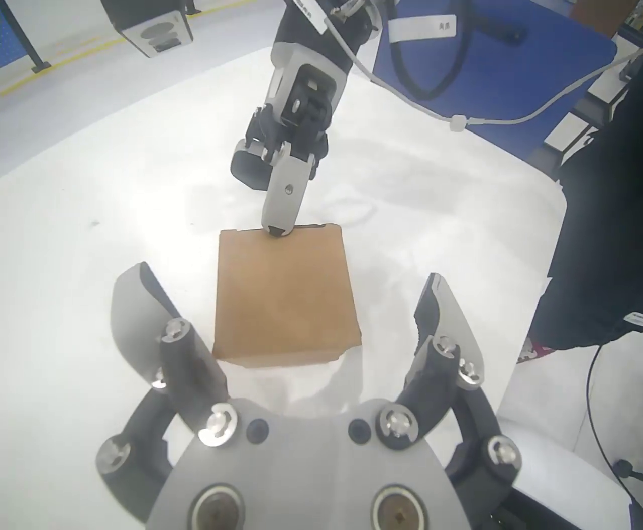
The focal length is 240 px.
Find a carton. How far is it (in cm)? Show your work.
Pixel: (283, 290)
Opposite edges: (216, 301), (352, 292)
Apparent span = √((352 - 216)² + (301 - 292)²) = 136 px
Actual span ≈ 7.9 cm
Depth = focal length · actual span / apparent span = 240 · 7.9 / 136 = 13.9 cm
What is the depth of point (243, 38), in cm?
192.3
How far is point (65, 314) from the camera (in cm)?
20.4
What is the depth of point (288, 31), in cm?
13.8
